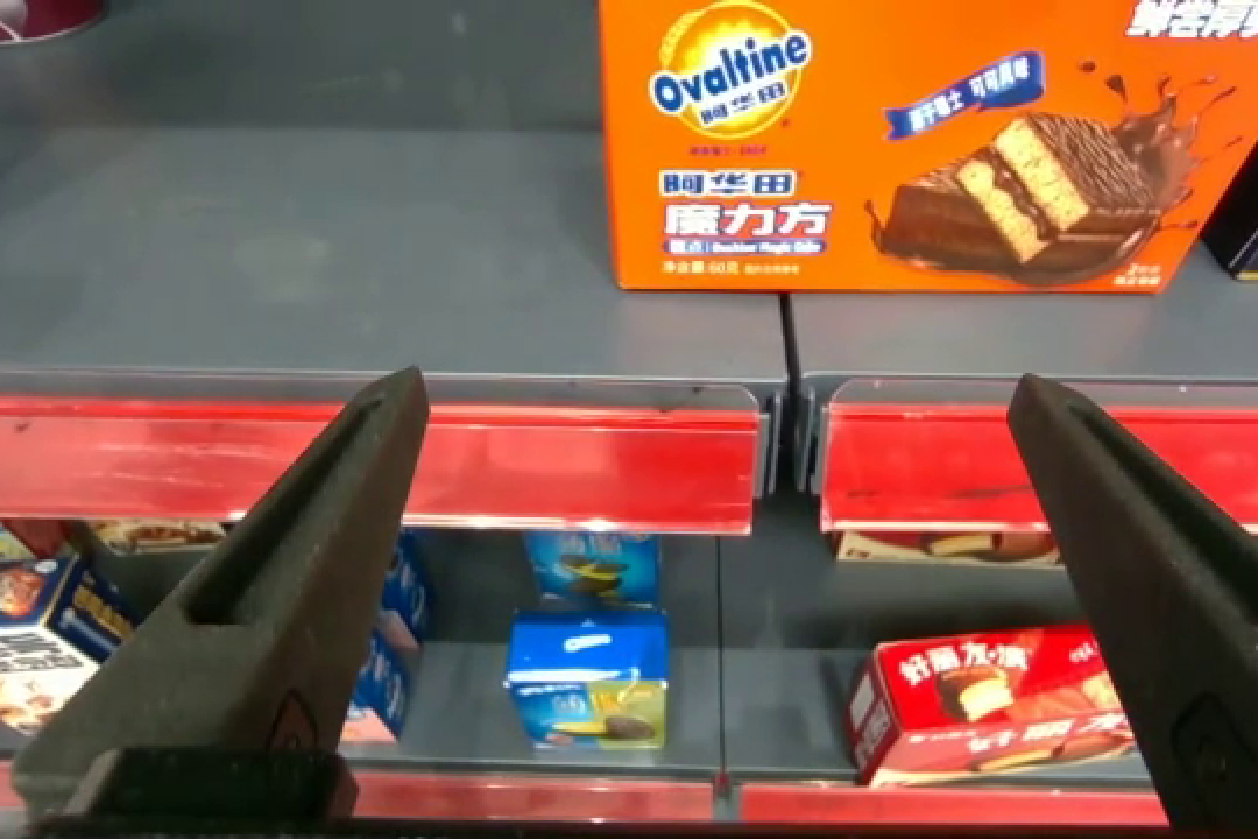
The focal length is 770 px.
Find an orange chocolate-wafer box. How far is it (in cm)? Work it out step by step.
Location: (907, 140)
Edges: (606, 146), (1252, 146)
Span in the image = 1252 − 606 = 646 px
Actual span ≈ 17.0 cm
Depth = focal length × actual span ÷ span in the image = 770 × 17.0 ÷ 646 = 20.3 cm
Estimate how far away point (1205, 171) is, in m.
0.204
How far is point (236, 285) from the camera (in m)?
0.250
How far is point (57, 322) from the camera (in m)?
0.241
